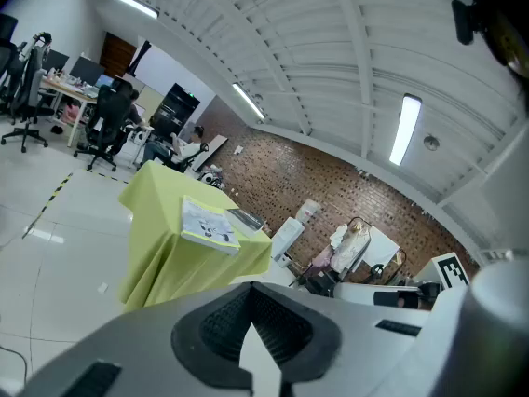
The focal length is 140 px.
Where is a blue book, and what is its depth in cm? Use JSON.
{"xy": [246, 220], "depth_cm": 71.5}
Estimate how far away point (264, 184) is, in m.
3.512
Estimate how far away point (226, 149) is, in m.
4.816
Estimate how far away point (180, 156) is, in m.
2.106
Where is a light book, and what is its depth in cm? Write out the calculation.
Location: (210, 225)
Endpoints: (181, 216), (235, 237)
Span in pixels = sqrt((235 - 181)^2 + (237 - 216)^2) = 58 px
Real span ≈ 19.3 cm
Depth = focal length * real span / span in pixels = 140 * 19.3 / 58 = 46.6 cm
